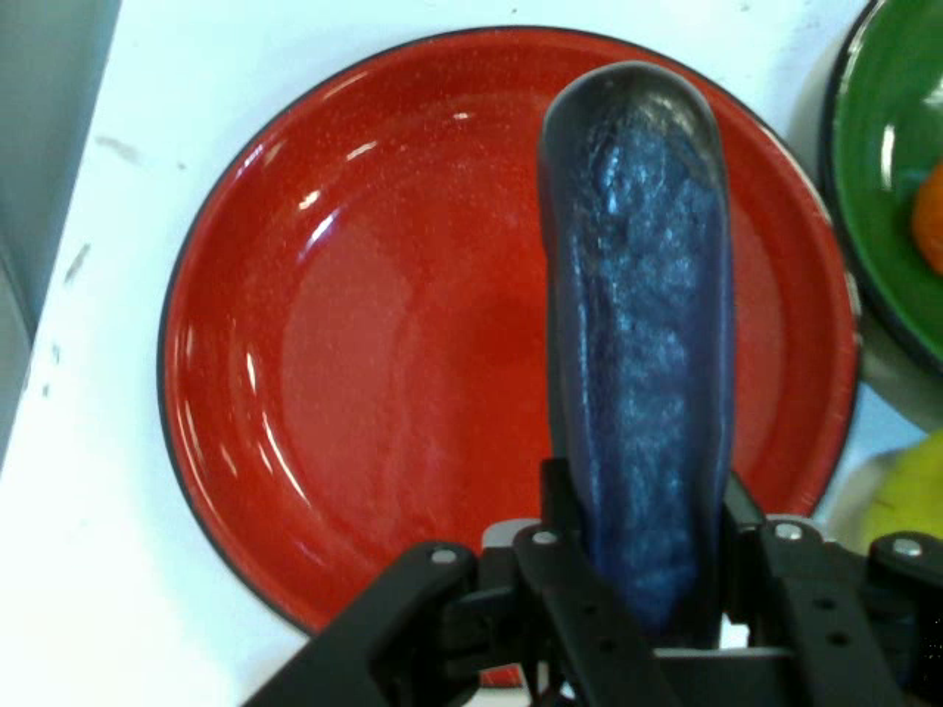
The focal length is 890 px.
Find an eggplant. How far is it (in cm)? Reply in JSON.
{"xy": [641, 340], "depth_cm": 15.3}
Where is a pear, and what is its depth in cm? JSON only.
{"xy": [908, 495], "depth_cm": 27.2}
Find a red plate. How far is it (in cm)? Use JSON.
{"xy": [369, 340], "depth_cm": 34.6}
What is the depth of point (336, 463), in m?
0.335
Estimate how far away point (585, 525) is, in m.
0.159
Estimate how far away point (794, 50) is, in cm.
35.9
